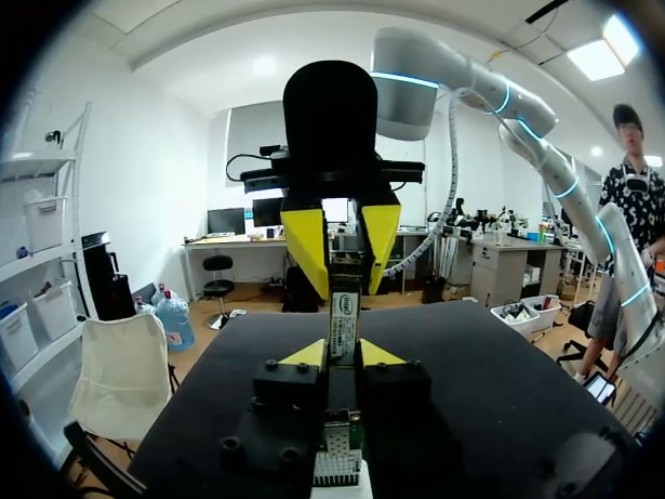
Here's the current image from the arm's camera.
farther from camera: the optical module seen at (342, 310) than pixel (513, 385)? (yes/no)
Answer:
no
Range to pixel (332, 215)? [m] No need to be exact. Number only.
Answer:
2.8
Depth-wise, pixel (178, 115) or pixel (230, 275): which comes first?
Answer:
pixel (178, 115)
